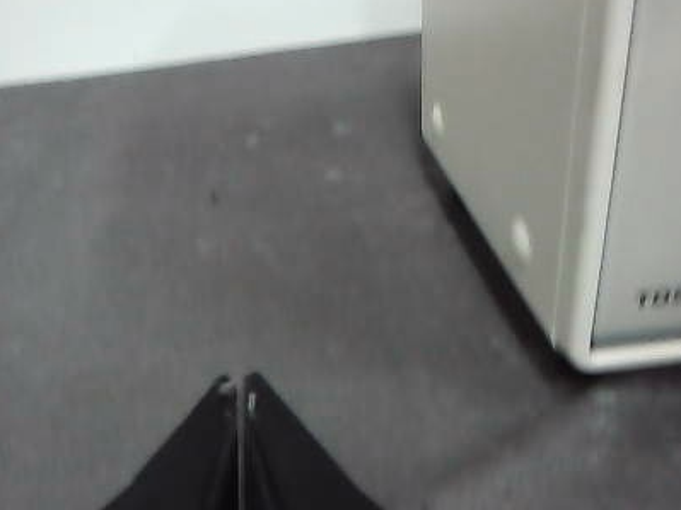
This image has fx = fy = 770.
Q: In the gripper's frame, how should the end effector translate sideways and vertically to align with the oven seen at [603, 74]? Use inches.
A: Shift 4.0 in to the right and 1.2 in up.
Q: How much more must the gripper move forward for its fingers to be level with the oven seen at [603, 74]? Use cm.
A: About 11.4 cm along the axis.
